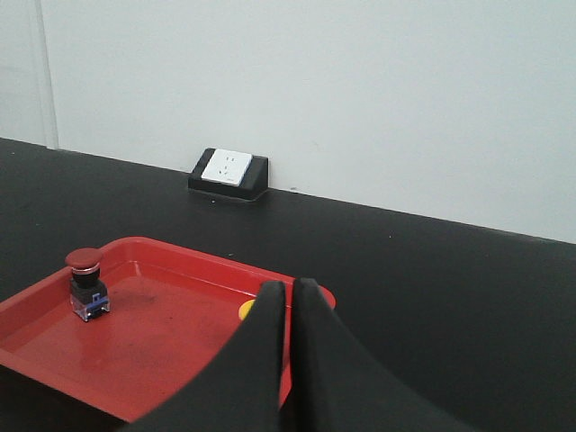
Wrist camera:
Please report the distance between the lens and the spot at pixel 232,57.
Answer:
The spot at pixel 232,57 sits about 905 mm away.
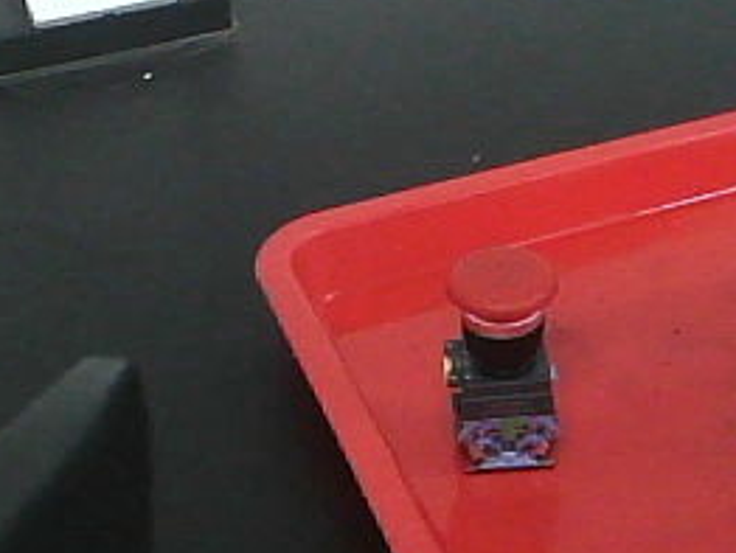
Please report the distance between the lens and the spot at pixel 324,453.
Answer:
The spot at pixel 324,453 sits about 530 mm away.
